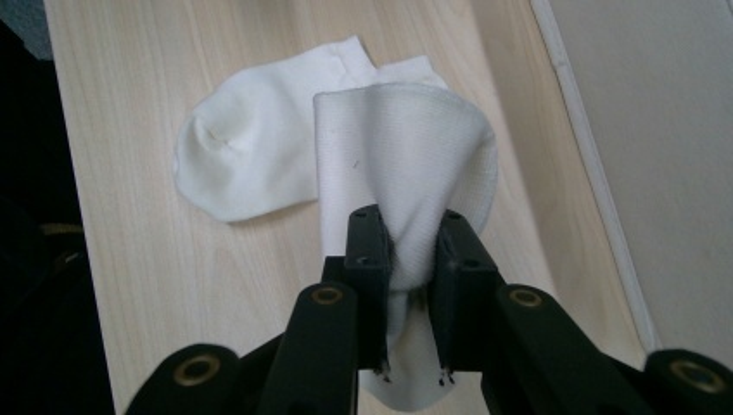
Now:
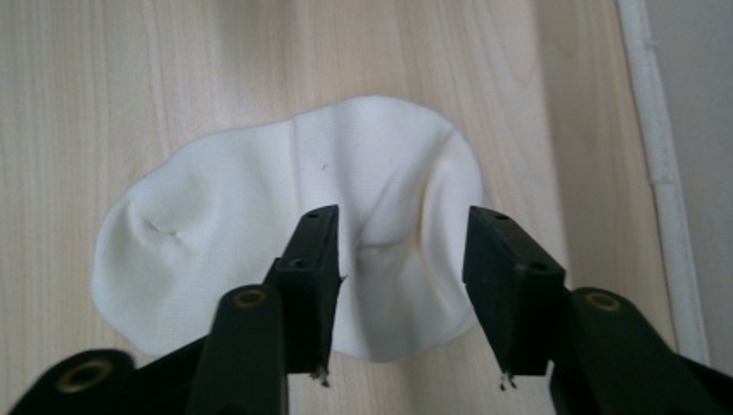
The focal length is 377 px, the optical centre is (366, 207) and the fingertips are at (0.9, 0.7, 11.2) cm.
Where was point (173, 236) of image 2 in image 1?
[227, 144]
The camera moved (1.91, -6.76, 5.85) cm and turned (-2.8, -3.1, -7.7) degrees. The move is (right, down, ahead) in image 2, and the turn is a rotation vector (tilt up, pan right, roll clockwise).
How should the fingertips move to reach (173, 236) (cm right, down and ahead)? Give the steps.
Same point in image 1: (227, 144)
Lens distortion: small
Without the rotation = (227, 144) rotated by (2.8, 3.1, 7.7) degrees = (259, 110)
Parallax in y = 110 − 236 = -126 px
Pixels from centre = 110 − 207 = -97 px
Depth = (focal length × move down − pixels from centre × move ahead) / parallax = (377 × (-6.76) − (-97) × 5.85) / (-126) = (-2548.52 − (-567.45)) / (-126) = -1981.07 / (-126) = 15.7 cm
Right of the camera = (x − centre x) × depth / focal length = (173 − 366) × 15.7 / 377 = -8.0 cm
Down from the camera = (y − centre y) × depth / focal length = (236 − 207) × 15.7 / 377 = 1.2 cm
Offset = (right, down, depth) − fingertips = (-8.0, 1.2, 15.7) − (0.9, 0.7, 11.2) = (-8.9, 0.5, 4.5) cm
Would the fingertips close on that exact spot? no
